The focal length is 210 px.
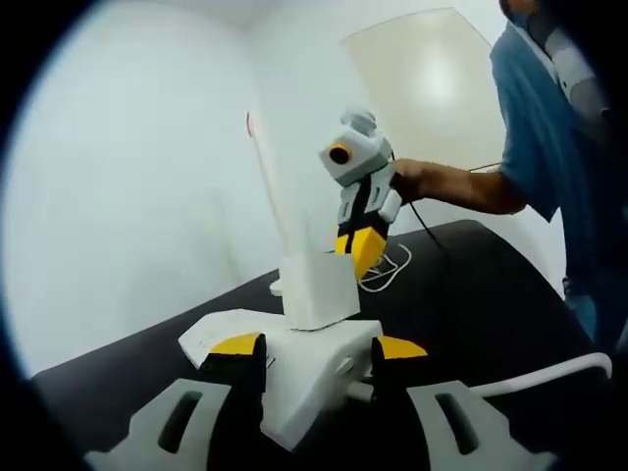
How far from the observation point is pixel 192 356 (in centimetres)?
13.3

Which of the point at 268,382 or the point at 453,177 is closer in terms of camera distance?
the point at 268,382

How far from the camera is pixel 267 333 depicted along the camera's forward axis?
13.6 centimetres

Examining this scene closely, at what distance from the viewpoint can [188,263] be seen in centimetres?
50.8

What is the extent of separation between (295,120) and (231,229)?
56.5 cm

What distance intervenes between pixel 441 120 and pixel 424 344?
0.73 meters

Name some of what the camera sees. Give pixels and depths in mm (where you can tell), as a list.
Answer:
- power strip (314, 388): 81 mm
- blue shirt (549, 128)
- white cable (549, 378)
- plug (319, 289): 133 mm

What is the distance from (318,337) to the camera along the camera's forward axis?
11.6cm

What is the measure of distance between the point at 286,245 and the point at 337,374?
0.37 metres

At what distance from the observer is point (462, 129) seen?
50.5cm

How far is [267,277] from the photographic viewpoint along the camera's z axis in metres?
0.65

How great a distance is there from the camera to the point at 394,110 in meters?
0.61

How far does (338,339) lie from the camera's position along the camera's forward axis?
0.11 metres

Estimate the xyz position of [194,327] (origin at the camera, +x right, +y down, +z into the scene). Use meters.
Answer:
(-0.146, 0.102, 0.196)

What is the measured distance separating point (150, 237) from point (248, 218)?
0.38 meters

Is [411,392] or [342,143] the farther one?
[342,143]

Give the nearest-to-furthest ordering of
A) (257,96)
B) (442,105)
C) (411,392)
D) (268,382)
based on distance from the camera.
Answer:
1. (411,392)
2. (268,382)
3. (442,105)
4. (257,96)

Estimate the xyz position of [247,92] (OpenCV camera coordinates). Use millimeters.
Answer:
(-376, -783, 844)
